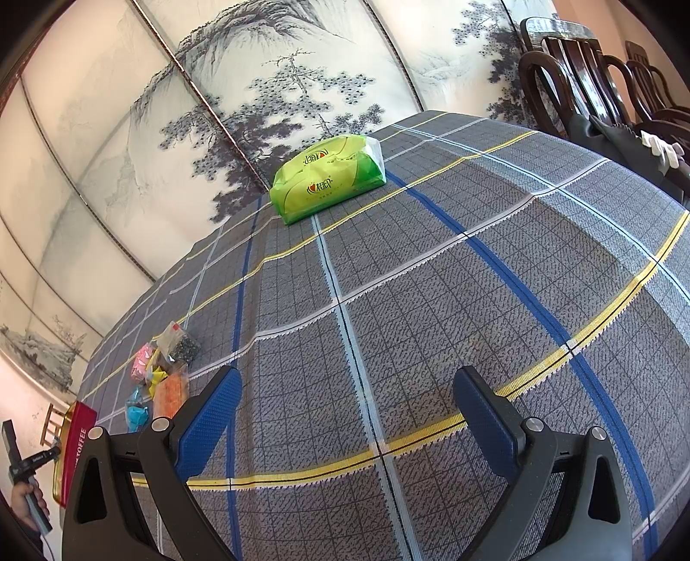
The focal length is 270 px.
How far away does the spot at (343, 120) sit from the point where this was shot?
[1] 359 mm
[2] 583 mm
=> [2]
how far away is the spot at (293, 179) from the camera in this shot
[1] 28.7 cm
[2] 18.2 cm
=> [1]
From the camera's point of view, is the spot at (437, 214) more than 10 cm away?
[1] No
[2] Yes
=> [2]
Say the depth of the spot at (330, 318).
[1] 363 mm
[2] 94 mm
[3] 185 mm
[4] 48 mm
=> [3]
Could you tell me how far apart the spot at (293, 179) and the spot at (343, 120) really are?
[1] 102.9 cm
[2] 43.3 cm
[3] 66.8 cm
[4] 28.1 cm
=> [2]
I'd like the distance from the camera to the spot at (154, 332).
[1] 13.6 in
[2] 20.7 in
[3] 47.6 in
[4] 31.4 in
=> [1]
